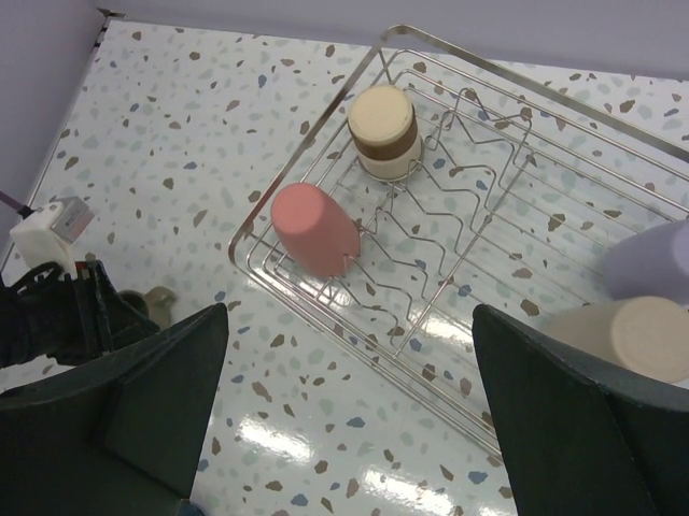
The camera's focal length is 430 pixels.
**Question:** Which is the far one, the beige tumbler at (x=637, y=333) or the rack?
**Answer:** rack

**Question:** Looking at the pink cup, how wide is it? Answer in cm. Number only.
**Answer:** 6.8

